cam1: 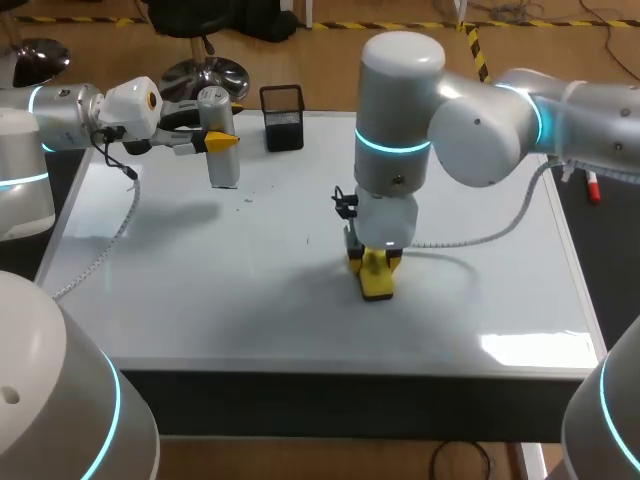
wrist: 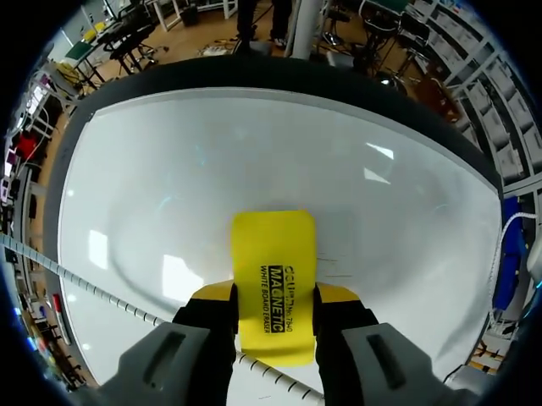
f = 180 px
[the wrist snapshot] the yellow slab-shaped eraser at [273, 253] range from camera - 9.6 cm
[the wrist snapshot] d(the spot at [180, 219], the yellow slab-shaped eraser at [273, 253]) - 8.1 cm
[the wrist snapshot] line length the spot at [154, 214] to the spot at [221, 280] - 7.9 cm
